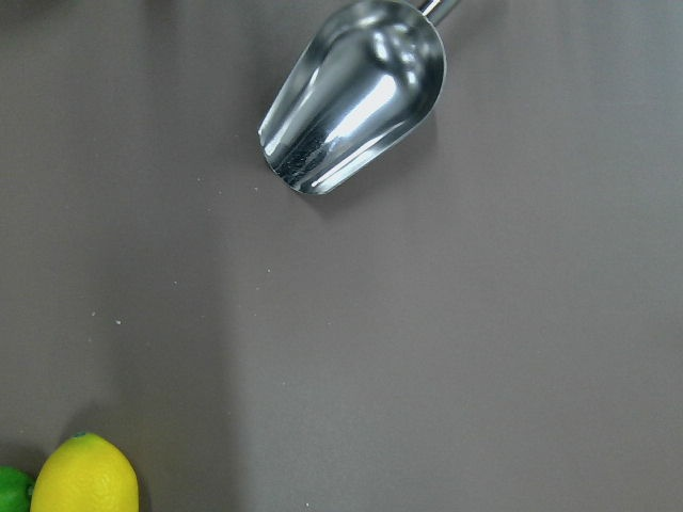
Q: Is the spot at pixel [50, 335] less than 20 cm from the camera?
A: no
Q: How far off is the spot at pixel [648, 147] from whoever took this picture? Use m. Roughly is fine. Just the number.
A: 0.38
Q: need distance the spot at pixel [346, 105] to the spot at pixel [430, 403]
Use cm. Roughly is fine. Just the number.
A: 23
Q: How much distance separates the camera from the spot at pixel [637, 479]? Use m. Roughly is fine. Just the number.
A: 0.38
